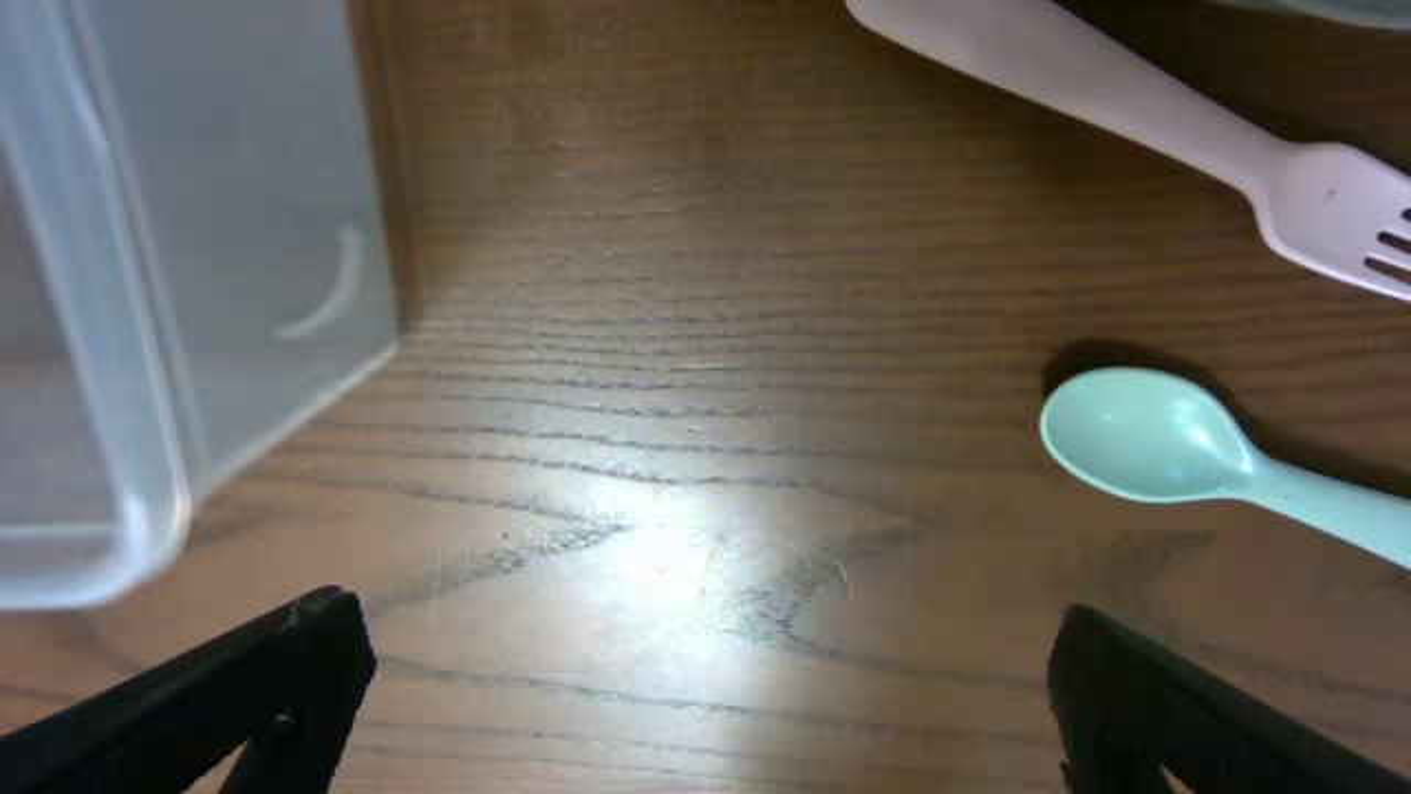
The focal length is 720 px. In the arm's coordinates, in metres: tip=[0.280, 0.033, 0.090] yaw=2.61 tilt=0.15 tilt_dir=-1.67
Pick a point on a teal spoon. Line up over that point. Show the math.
Teal spoon: at (1143, 433)
Spot straight below the gripper: (726, 413)
Gap right in the image ≈ 0.105 m
Gap up in the image ≈ 0.001 m
Image right, in the arm's axes = (cos(yaw), sin(yaw)) = (cos(2.61), sin(2.61)) = (-0.862, 0.507)
Image up, in the arm's axes = (-sin(yaw), cos(yaw)) = (-0.507, -0.862)
Move = gap right * image right + gap up * image up = 0.105 * (-0.862, 0.507) + 0.001 * (-0.507, -0.862) = (-0.091, 0.052) m
New position = tip + move = (0.280, 0.033) + (-0.091, 0.052) = (0.189, 0.085) m
Distance to move = sqrt((-0.091)^2 + 0.052^2) = 0.105 m
Already lined up (within 0.02 m)? 0.105 >= 0.02, so no
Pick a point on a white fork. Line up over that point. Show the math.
White fork: at (1330, 197)
Spot straight below the gripper: (726, 413)
Gap right in the image ≈ 0.135 m
Gap up in the image ≈ 0.058 m
Image right, in the arm's axes = (cos(yaw), sin(yaw)) = (cos(2.61), sin(2.61)) = (-0.862, 0.507)
Image up, in the arm's axes = (-sin(yaw), cos(yaw)) = (-0.507, -0.862)
Move = gap right * image right + gap up * image up = 0.135 * (-0.862, 0.507) + 0.058 * (-0.507, -0.862) = (-0.146, 0.018) m
New position = tip + move = (0.280, 0.033) + (-0.146, 0.018) = (0.134, 0.051) m
Distance to move = sqrt((-0.146)^2 + 0.018^2) = 0.147 m
Already lined up (within 0.02 m)? 0.147 >= 0.02, so no
